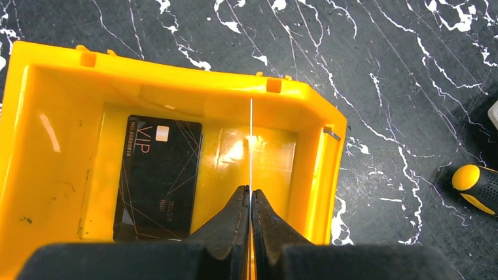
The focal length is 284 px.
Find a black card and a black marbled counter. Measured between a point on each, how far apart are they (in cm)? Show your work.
Black card: pixel (157, 176), depth: about 20.3 cm
Black marbled counter: pixel (408, 85), depth: about 22.3 cm
Offset across the image: about 20.4 cm
Depth offset = 22.3 - 20.3 = 2.0 cm
Total distance = sqrt(offset across the image^2 + depth offset^2) = sqrt(20.4^2 + 2.0^2) = 20.5 cm
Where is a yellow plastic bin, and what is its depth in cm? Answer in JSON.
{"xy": [54, 164], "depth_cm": 15.9}
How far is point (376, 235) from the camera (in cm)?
21.8
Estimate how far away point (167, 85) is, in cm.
14.2
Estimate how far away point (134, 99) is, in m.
0.176
